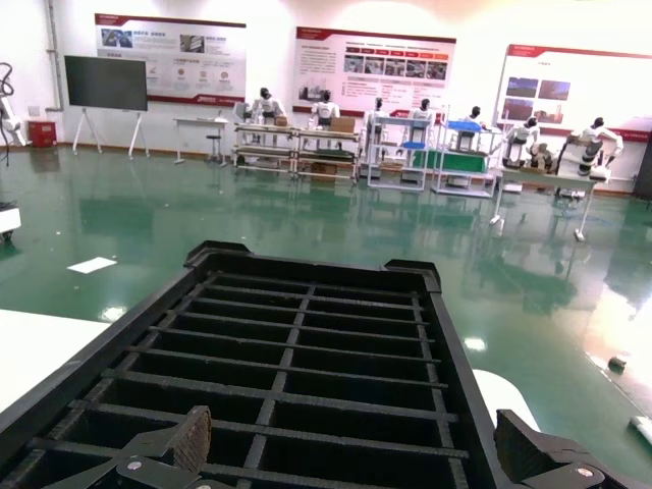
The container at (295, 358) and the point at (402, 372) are 0.11 meters apart.
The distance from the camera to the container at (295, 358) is 0.40 meters.
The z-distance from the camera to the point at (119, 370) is 0.36 meters.
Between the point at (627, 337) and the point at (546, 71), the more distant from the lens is the point at (546, 71).
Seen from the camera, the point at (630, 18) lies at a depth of 5.53 meters.
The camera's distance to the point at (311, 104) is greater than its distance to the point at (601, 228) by 1.64 meters.
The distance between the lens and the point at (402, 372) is 0.38 meters.
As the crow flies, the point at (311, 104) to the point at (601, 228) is 4.50 meters.
